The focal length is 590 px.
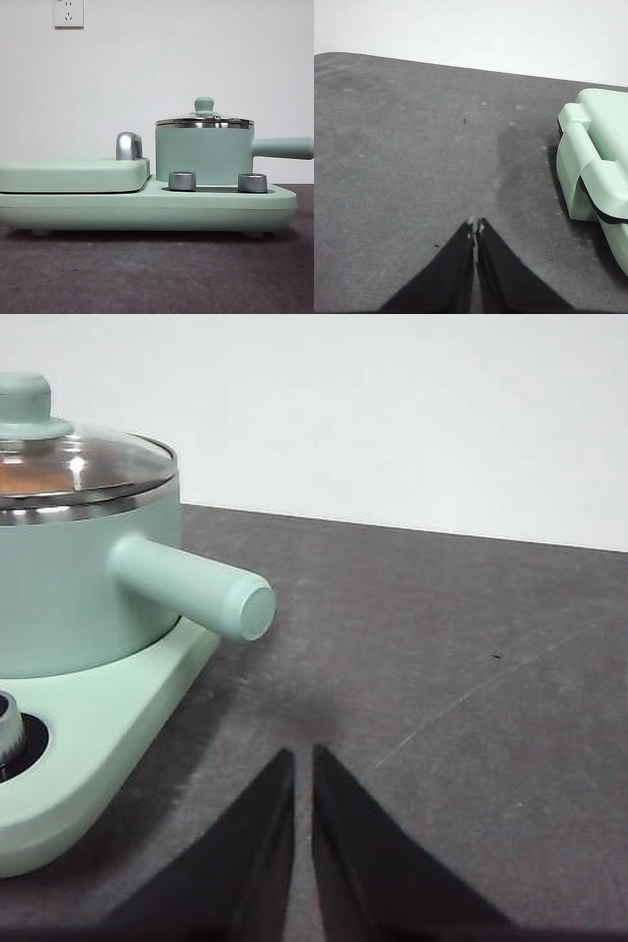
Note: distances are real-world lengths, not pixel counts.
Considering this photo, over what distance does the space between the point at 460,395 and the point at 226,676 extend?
443 millimetres

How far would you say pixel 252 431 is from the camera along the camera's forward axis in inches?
28.05

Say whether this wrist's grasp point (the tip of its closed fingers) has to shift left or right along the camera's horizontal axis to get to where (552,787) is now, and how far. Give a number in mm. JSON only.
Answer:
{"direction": "right", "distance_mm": 135}

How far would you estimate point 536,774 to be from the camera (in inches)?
13.54

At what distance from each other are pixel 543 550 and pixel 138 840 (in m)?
0.574

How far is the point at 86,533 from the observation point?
273 millimetres

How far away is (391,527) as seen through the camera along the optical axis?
731 mm

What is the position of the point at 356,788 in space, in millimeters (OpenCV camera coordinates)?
(7, 27, 101)

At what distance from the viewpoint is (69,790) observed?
0.760 feet

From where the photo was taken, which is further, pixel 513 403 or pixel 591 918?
pixel 513 403

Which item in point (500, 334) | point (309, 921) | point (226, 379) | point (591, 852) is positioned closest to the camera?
point (309, 921)

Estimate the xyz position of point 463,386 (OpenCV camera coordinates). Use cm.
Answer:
(16.4, -26.5, 65.3)

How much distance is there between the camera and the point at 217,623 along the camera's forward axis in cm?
25.4

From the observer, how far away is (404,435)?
686 millimetres

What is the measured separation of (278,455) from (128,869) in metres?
0.558

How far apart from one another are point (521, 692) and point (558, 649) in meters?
0.083

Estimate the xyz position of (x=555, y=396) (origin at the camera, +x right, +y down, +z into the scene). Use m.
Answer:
(0.259, -0.249, 0.643)

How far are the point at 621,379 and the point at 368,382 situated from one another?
0.264m

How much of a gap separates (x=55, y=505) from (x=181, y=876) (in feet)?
0.746

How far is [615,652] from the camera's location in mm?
482

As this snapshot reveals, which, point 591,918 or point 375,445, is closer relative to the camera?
point 591,918

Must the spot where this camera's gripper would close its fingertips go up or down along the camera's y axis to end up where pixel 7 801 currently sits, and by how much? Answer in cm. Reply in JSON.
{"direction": "down", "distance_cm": 3.7}

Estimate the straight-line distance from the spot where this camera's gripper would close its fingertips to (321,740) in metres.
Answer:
0.237

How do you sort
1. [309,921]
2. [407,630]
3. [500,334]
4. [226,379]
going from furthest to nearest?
[226,379]
[500,334]
[407,630]
[309,921]

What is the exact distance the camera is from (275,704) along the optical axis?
0.385m

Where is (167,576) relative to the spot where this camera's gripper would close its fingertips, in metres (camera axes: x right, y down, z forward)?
(-0.065, -0.053, 0.147)

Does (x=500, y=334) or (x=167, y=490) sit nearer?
(x=167, y=490)
